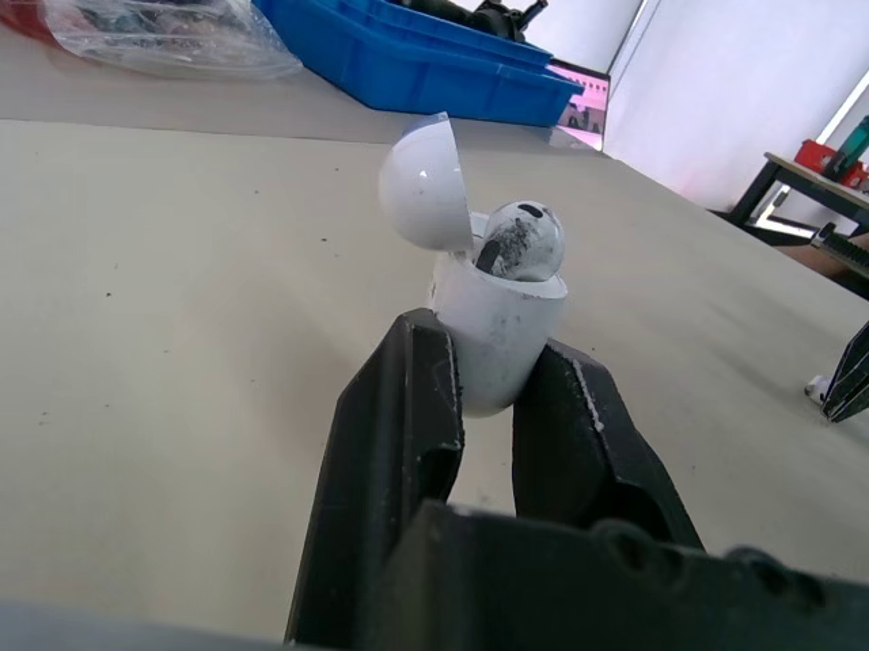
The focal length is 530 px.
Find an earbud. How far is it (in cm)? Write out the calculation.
Position in the image: (523, 240)
Edge pixels: (513, 280), (537, 202)
Size in the image = √((537 − 513)² + (280 − 202)²) = 82 px
True size ≈ 1.2 cm
Depth = focal length × true size / size in the image = 530 × 1.2 / 82 = 7.8 cm
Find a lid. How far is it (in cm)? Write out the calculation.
Position in the image: (424, 200)
Edge pixels: (409, 127), (433, 248)
Size in the image = √((433 − 409)² + (248 − 127)²) = 123 px
True size ≈ 1.8 cm
Depth = focal length × true size / size in the image = 530 × 1.8 / 123 = 7.8 cm
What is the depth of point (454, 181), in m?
0.073
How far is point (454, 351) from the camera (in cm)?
7.8
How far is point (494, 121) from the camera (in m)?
0.611
